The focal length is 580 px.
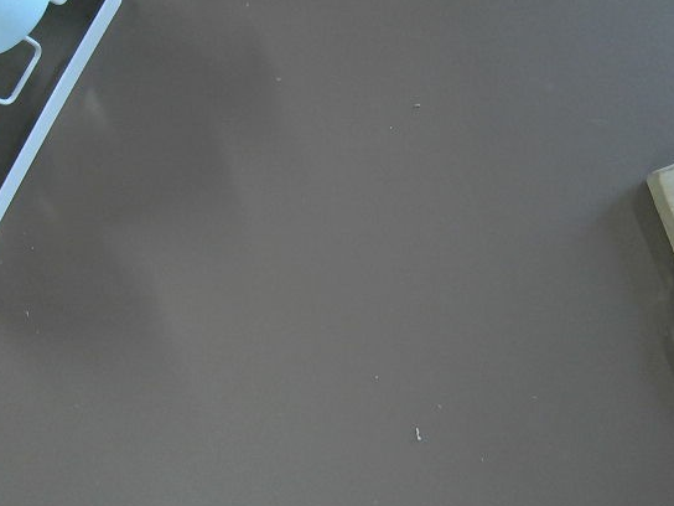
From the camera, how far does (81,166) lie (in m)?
0.377

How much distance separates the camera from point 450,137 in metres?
0.365

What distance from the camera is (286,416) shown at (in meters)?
0.362

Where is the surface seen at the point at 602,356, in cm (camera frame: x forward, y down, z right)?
(35.3, 6.4, 16.4)

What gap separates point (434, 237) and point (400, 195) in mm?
34

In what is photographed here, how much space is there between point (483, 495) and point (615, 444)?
0.284 feet

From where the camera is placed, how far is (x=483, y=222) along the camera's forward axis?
0.361 m

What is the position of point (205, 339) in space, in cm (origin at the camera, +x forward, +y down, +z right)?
(36.7, 5.5, -8.4)

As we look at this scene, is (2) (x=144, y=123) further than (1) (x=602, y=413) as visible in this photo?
Yes

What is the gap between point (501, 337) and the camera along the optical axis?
14.06 inches

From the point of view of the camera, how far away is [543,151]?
0.361 metres

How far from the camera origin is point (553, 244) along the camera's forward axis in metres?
0.358

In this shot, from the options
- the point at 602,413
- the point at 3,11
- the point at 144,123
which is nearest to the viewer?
the point at 3,11

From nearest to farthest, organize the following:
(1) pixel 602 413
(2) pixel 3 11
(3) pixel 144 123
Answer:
(2) pixel 3 11 → (1) pixel 602 413 → (3) pixel 144 123

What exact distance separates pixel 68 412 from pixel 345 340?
0.184m

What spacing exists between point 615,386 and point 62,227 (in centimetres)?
36.4

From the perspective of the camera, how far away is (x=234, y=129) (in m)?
0.372

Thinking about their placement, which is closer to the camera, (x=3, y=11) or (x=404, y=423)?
(x=3, y=11)

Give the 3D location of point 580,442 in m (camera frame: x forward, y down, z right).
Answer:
(0.352, 0.117, 0.150)

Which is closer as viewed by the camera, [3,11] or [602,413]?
[3,11]

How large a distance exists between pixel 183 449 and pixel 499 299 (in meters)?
0.221

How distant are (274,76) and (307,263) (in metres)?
0.122

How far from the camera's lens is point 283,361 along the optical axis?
36.4 centimetres
